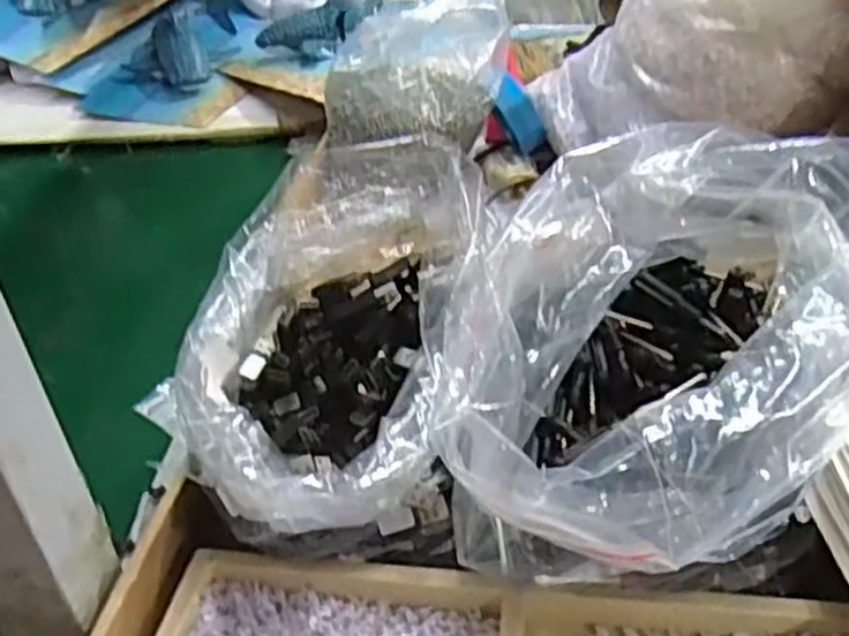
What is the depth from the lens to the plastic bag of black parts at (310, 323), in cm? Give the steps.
Edge pixels: (319, 144), (319, 558)
Real size across the line of sight ≈ 21.5 cm
Apparent size = 558 − 144 = 414 px
Focal length ≈ 880 px
Depth = focal length × real size ÷ apparent size = 880 × 21.5 ÷ 414 = 45.7 cm
